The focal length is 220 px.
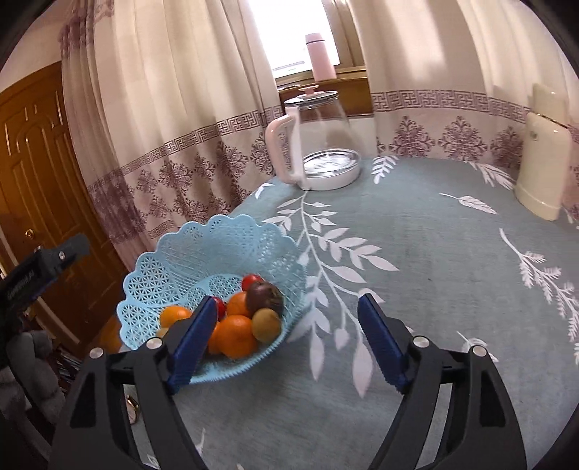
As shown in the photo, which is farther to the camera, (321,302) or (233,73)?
(233,73)

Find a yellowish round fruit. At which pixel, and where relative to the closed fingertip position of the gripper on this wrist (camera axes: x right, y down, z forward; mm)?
[267, 325], offset (-18, 34, 40)

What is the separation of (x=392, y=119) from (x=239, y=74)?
17.27 inches

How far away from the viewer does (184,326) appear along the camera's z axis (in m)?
0.084

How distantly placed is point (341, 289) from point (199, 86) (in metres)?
0.726

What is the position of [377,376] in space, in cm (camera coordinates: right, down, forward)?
(7.6, 11.7, 15.0)

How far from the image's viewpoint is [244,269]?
285mm

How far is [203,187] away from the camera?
2.713ft

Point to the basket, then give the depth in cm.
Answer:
(188, 253), 28.7 cm

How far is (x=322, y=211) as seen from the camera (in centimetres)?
36.6

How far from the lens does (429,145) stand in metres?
0.470

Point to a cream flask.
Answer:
[543, 163]

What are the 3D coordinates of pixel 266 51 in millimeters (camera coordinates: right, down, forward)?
(-60, -541, 474)

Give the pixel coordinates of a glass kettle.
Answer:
(318, 145)

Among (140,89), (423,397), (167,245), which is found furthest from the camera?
(140,89)

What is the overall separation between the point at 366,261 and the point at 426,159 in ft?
1.234

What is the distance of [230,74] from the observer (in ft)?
1.665

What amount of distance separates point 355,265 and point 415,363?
7.99 inches

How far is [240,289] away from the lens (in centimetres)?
26.4

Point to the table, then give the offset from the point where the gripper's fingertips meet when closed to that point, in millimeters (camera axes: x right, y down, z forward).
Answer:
(434, 260), offset (176, -9, 96)

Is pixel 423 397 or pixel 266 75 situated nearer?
pixel 423 397

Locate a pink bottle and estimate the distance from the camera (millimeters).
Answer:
[320, 58], 468 millimeters

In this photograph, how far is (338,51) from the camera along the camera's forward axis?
523 millimetres
